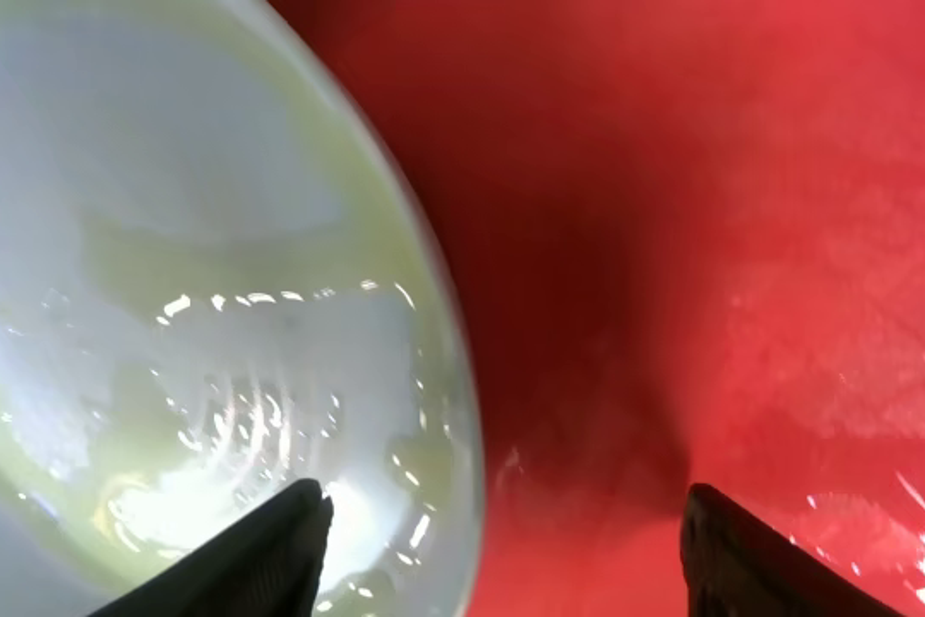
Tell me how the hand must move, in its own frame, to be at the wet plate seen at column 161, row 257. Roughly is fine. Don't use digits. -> left: six centimetres; up: four centimetres; forward: three centimetres
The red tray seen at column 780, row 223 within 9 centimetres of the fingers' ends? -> yep
